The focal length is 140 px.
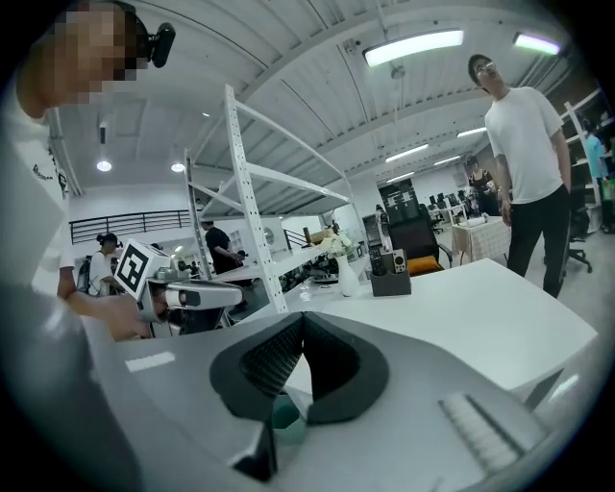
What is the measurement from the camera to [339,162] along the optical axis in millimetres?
3730

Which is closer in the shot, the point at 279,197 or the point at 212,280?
the point at 212,280

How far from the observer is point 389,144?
3114mm

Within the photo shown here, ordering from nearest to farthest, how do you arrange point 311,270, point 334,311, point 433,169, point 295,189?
point 334,311 < point 295,189 < point 311,270 < point 433,169

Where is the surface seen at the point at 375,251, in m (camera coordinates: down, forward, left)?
(0.041, 0.608, -0.308)

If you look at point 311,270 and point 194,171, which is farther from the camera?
point 311,270

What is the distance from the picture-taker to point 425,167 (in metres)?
3.947

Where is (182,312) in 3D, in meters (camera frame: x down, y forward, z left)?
(0.112, 0.177, 0.195)

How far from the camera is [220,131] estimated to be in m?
0.683

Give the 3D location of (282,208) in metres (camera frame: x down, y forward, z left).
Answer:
(-0.334, 1.403, 0.230)

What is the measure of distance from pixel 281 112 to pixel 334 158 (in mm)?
2082

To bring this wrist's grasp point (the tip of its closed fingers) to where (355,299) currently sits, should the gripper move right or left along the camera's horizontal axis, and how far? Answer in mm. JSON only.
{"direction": "right", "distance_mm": 237}

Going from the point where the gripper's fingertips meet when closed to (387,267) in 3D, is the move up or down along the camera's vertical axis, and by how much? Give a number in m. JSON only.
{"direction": "down", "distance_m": 0.059}

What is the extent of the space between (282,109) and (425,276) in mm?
2425

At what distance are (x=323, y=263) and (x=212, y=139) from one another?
1468 millimetres

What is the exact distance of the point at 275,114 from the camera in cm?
167.5

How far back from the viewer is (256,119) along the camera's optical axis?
2.247 ft

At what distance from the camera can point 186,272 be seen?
0.214 meters

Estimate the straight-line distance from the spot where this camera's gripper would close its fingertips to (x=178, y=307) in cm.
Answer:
18.2

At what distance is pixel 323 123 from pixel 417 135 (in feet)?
8.875

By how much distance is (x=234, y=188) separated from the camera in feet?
2.192

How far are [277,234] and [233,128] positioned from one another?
3772 mm

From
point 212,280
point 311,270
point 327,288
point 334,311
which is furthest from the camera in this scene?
point 311,270

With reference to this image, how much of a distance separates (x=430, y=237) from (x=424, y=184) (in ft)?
14.534

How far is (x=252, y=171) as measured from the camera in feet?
1.803

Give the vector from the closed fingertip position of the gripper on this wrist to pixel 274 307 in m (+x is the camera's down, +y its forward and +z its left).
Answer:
(0.179, 0.382, 0.103)

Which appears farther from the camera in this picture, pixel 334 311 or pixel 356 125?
pixel 356 125
